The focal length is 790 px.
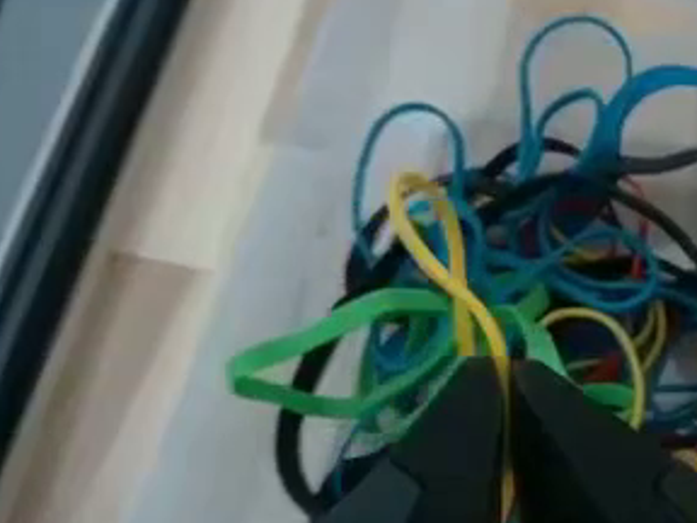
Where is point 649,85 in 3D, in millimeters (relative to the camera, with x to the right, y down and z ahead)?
(89, -52, 224)

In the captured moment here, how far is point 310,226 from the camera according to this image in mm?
292

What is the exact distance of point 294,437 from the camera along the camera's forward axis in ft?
0.772

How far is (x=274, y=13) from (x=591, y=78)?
0.446 ft

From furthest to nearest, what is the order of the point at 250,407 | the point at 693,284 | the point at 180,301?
the point at 180,301 > the point at 250,407 > the point at 693,284

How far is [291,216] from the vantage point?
0.296 metres

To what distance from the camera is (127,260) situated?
12.25 inches

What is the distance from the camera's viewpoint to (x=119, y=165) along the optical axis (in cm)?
32.6

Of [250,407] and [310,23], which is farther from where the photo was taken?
[310,23]

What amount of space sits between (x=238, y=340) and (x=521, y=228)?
11.4cm

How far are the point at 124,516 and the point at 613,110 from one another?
208 millimetres

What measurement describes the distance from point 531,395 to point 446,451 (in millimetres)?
19

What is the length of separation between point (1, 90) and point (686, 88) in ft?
5.190

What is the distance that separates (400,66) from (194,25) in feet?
0.318

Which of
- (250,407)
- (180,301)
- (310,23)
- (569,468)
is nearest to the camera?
(569,468)

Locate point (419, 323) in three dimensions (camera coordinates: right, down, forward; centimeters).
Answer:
(2.1, 1.8, 22.5)

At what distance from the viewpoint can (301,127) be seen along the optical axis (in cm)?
30.9

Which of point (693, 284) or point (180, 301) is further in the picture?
point (180, 301)

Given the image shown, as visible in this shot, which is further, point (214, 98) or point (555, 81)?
point (214, 98)

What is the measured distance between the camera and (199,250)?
303mm

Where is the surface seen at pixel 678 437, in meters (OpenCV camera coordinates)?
(0.089, 0.047, 0.203)

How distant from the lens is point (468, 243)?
0.222m

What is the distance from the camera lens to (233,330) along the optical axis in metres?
0.287
